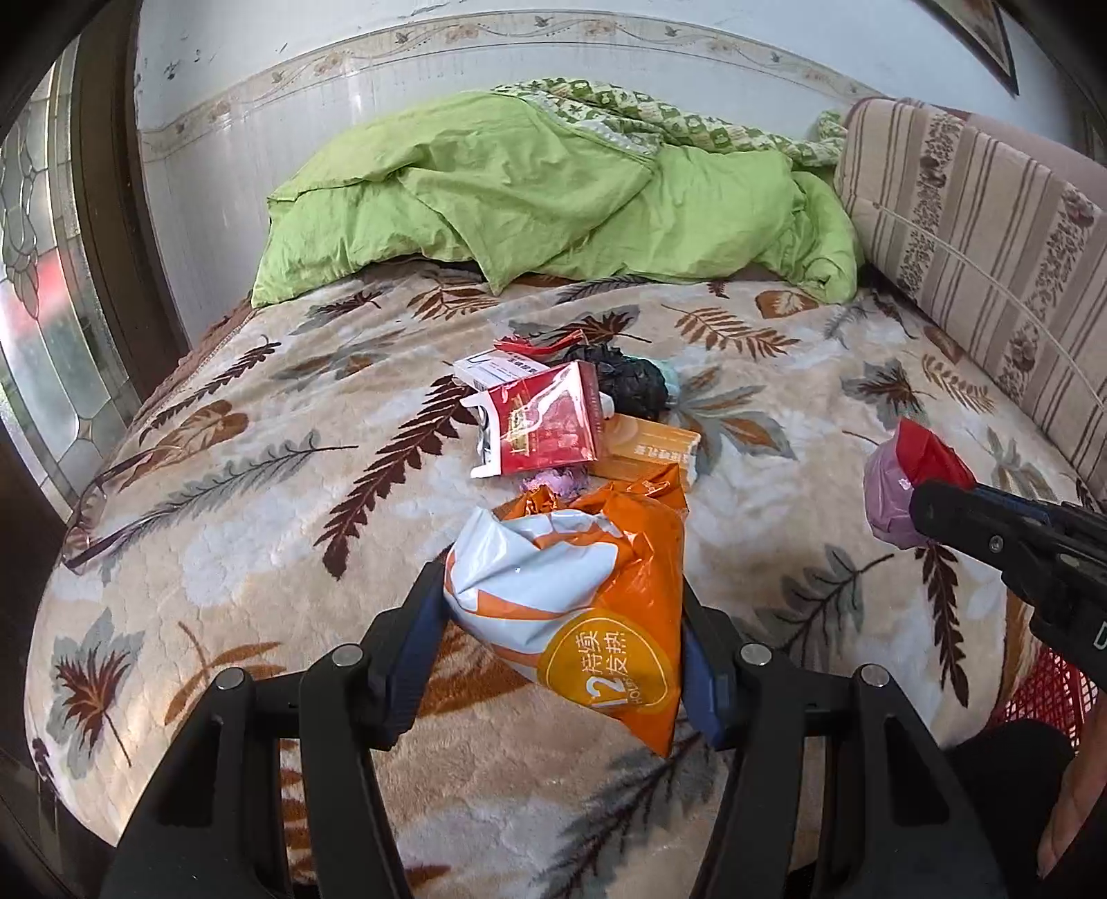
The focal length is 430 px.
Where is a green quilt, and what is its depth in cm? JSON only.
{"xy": [559, 176], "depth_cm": 52.2}
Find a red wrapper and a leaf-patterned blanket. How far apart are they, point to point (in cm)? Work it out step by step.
Red wrapper: at (544, 420), depth ~ 23.9 cm
Leaf-patterned blanket: at (278, 501), depth ~ 25.4 cm
Offset in the image plane ~ 19.5 cm
Depth offset = 25.4 - 23.9 = 1.5 cm
Distance = sqrt(offset in the image plane**2 + depth offset**2) = sqrt(19.5**2 + 1.5**2) = 19.6 cm
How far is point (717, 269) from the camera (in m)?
0.591
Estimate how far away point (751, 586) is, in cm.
20.0
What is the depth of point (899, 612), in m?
0.171
